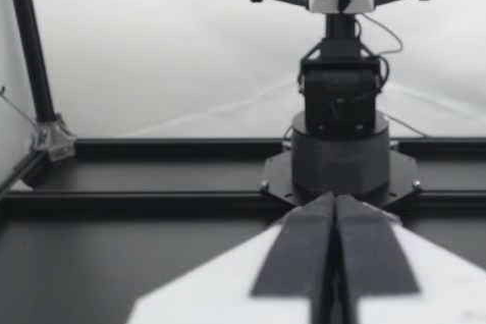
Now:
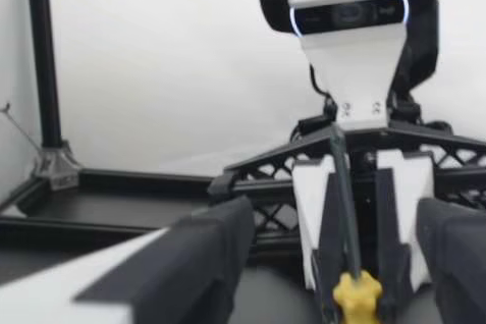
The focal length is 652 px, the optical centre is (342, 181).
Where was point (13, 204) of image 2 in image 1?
[19, 178]
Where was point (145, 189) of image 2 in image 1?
[138, 154]
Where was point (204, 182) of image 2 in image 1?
[192, 144]
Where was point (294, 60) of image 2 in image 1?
[267, 22]
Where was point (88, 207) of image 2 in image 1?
[87, 175]
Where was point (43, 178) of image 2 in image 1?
[42, 151]
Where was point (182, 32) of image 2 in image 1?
[158, 3]
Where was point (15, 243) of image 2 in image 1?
[26, 215]
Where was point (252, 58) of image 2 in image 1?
[226, 23]
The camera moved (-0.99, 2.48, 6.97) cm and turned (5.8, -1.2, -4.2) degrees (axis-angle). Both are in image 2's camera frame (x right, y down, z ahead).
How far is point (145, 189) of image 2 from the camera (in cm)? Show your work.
In image 1: (138, 154)
Lens distortion: small
Without the rotation = (138, 154) rotated by (-5.8, 1.2, 4.2) degrees = (153, 206)
Disparity in y = 206 − 189 = 17 px
Pixels from centre = 206 − 181 = 25 px
Depth = (focal length × move down − pixels from centre × move ahead) ÷ disparity = (652 × 2.48 − 25 × 6.97) ÷ 17 = (1616.96 − 174.25) ÷ 17 = 1442.71 ÷ 17 = 84.9 cm
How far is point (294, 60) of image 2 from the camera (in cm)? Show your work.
In image 1: (267, 22)
Lens distortion: small
Without the rotation = (267, 22) rotated by (-5.8, 1.2, 4.2) degrees = (291, 86)
Disparity in y = 86 − 60 = 26 px
Pixels from centre = 86 − 181 = -95 px
Depth = (focal length × move down − pixels from centre × move ahead) ÷ disparity = (652 × 2.48 − (-95) × 6.97) ÷ 26 = (1616.96 − (-662.15)) ÷ 26 = 2279.11 ÷ 26 = 87.7 cm
